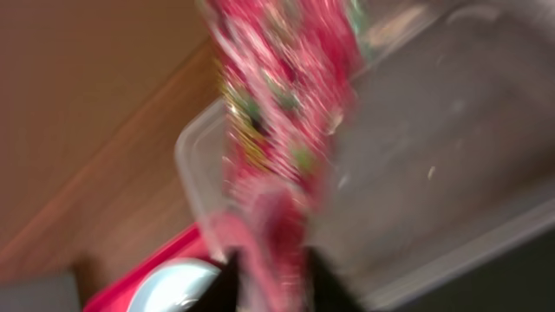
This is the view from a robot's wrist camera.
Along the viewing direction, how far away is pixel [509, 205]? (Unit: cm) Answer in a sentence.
The distance between the lens and pixel [509, 205] is 22.0 cm.
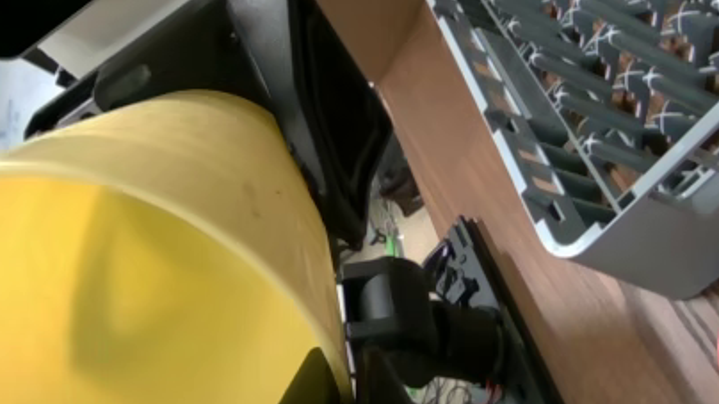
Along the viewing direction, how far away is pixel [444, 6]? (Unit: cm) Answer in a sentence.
The distance between the lens and pixel [444, 6] is 59.6 cm.
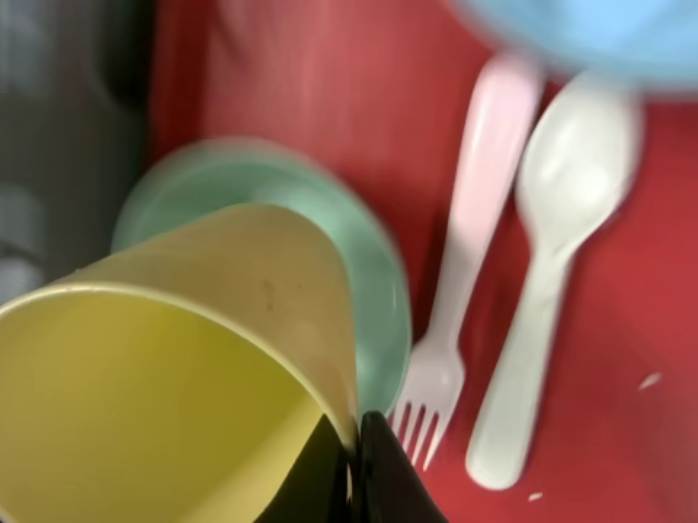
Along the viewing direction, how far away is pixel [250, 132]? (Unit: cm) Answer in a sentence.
The distance between the lens and pixel [250, 132] is 20.1 cm.
